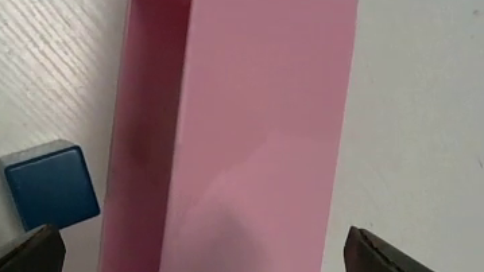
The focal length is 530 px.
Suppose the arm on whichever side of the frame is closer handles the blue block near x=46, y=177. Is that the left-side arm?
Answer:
yes
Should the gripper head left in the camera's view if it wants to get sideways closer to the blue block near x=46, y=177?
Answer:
yes
